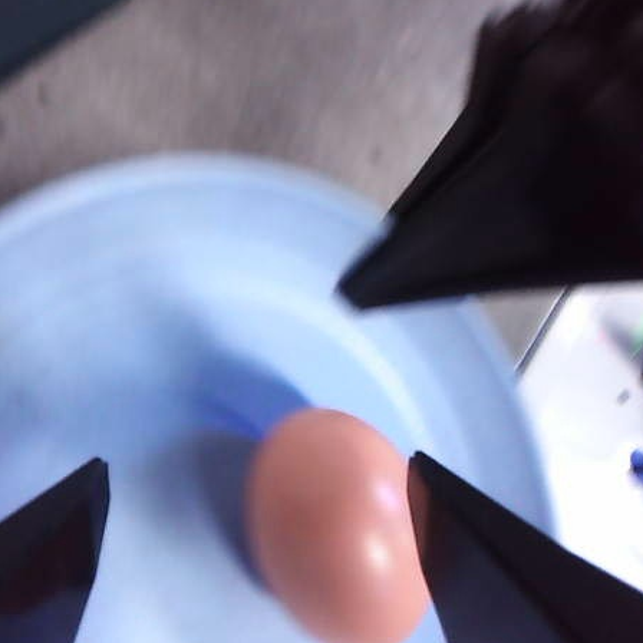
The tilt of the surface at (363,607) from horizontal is 35°.
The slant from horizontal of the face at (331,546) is 41°.
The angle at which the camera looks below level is 60°.
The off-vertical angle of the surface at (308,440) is 58°.
